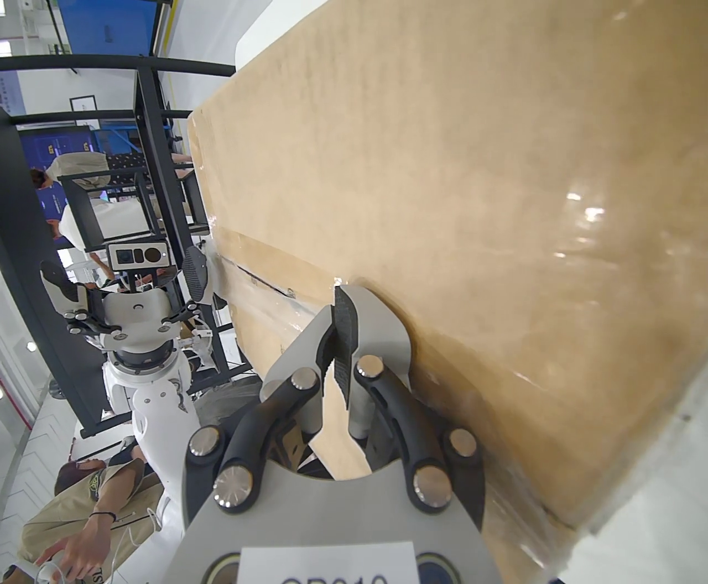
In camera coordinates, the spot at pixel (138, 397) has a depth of 34.0 centimeters.
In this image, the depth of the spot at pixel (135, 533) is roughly 58.6 centimeters.
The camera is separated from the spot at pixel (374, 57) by 7.8 centimeters.
